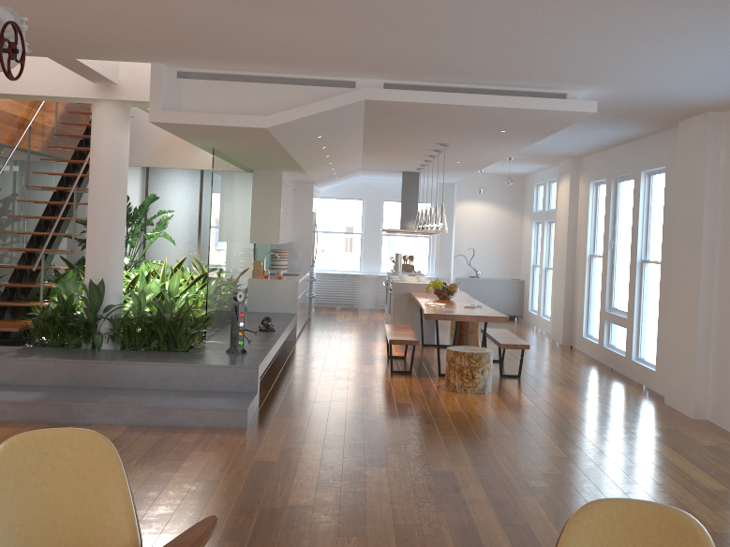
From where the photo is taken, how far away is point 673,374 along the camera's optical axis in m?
7.71

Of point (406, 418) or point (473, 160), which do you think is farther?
point (473, 160)

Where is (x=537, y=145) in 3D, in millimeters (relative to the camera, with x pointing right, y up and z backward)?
(2191, 1625, -10407)

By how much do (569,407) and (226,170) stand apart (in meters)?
4.35

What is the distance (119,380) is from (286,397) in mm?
1450

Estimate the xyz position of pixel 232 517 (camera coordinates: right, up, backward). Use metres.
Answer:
(-0.68, -1.27, -4.42)

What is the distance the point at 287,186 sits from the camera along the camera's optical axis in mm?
12140

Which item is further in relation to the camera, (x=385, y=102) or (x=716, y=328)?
(x=716, y=328)

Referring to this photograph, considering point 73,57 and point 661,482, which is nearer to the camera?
point 661,482

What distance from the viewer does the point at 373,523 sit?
173 inches

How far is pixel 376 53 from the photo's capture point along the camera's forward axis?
5.49 m

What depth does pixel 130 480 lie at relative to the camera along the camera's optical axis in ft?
16.4

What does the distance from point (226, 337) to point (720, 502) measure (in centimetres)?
514

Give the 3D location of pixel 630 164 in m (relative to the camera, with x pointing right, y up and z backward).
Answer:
(3.10, 1.28, -9.53)

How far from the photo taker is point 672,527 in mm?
2457

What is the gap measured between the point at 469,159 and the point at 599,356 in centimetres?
305

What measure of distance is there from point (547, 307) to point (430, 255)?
3.27 meters

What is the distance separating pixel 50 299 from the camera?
8469mm

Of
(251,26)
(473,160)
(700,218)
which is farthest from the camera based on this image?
(473,160)

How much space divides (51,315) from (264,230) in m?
4.10

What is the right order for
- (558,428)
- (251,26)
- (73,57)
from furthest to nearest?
(558,428) → (73,57) → (251,26)

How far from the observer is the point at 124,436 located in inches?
235

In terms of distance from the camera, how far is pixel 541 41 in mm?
4882
